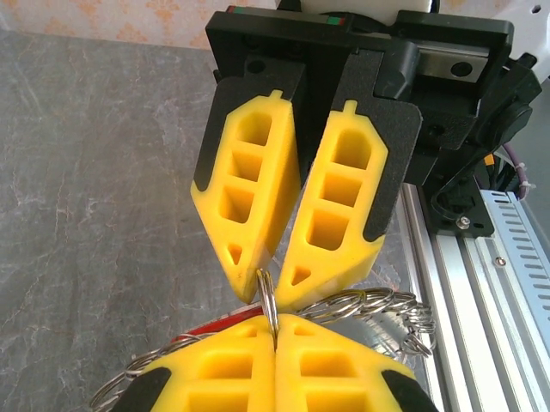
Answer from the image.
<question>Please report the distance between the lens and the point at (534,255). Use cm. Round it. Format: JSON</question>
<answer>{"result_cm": 35}</answer>
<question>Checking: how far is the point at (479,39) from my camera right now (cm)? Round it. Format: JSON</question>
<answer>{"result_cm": 10}</answer>
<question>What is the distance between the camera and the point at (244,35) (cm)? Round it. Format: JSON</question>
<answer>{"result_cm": 11}</answer>
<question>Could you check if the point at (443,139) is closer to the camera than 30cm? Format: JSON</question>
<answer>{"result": true}</answer>
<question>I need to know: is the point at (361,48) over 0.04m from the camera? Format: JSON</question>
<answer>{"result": true}</answer>
